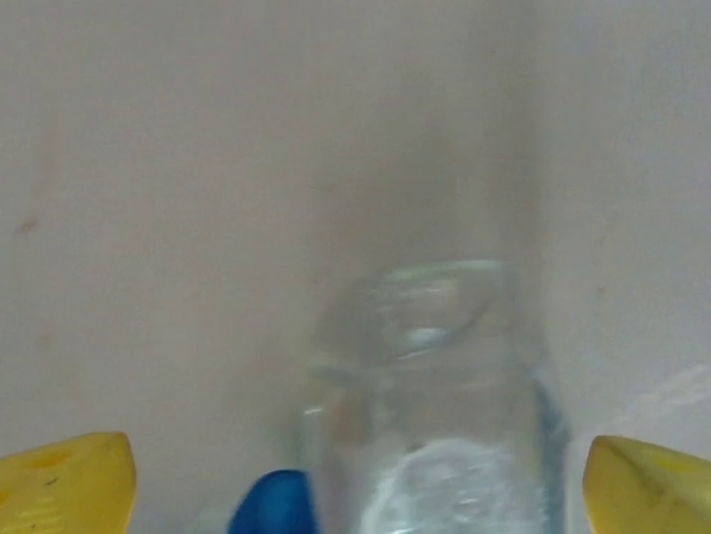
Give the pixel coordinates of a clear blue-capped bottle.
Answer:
[433,463]

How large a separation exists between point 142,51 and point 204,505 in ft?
0.48

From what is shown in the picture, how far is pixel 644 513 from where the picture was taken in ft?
0.26

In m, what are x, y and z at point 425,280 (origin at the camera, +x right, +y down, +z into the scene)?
(0.018, 0.003, 0.140)

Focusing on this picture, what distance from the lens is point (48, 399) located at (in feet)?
0.62

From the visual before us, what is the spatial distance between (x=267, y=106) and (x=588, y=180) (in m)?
0.08

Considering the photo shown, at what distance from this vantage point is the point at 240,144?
0.457 ft

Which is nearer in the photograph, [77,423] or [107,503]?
[107,503]

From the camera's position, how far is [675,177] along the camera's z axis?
11.8 centimetres

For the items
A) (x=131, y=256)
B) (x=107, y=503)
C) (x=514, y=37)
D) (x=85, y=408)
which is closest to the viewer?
(x=107, y=503)

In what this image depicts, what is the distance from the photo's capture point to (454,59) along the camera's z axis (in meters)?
0.12

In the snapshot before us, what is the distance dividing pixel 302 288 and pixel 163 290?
1.71 inches

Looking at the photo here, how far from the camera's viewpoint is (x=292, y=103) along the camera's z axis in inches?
5.22

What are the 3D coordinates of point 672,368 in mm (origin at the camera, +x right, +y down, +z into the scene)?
(77, 25, 133)

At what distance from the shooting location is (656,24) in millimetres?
109

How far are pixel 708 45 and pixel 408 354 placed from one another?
96 millimetres

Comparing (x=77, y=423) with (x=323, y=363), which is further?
(x=77, y=423)

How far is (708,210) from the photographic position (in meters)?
0.12
